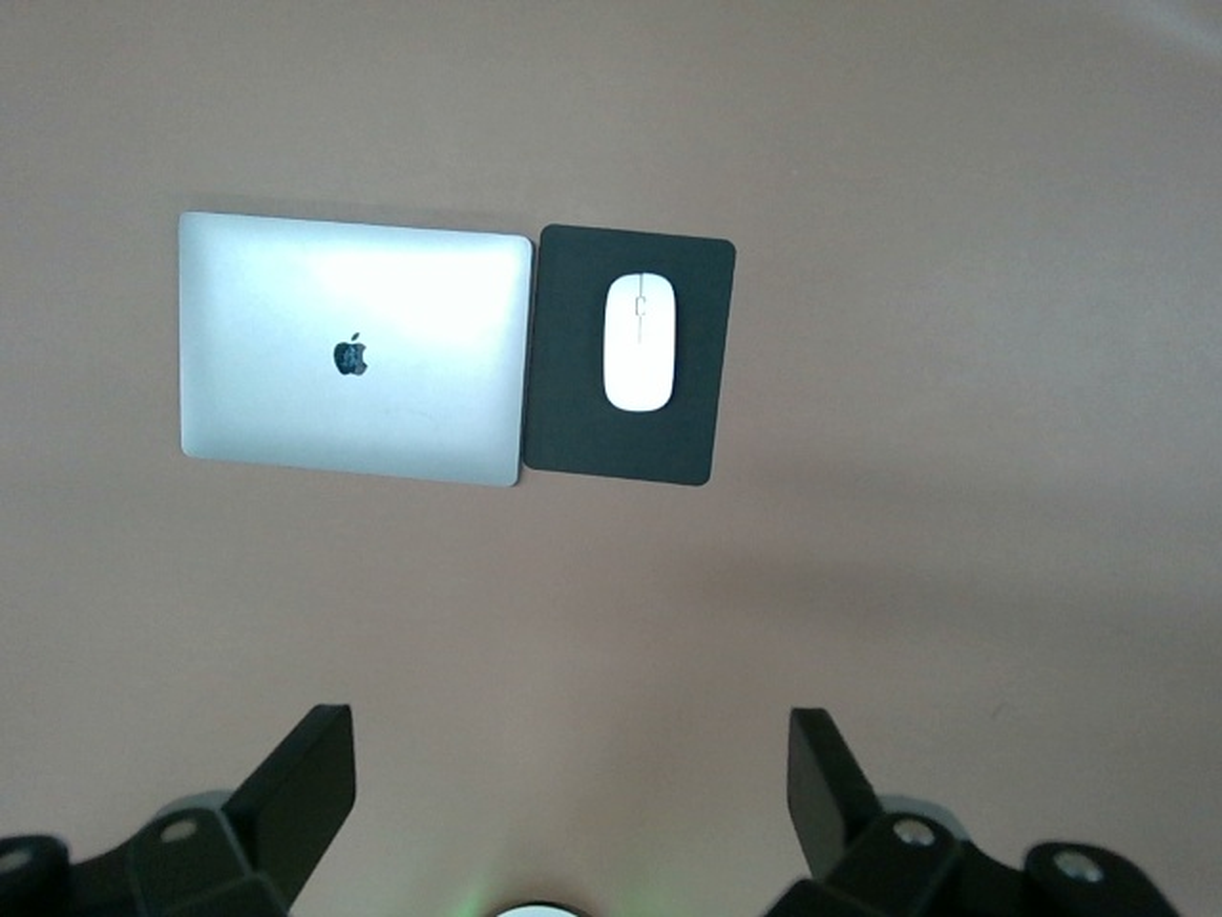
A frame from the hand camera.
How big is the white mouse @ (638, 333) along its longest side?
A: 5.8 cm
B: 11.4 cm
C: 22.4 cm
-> B
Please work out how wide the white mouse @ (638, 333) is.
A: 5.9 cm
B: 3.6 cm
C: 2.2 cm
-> A
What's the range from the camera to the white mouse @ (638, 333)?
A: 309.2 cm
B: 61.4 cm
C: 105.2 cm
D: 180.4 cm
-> B
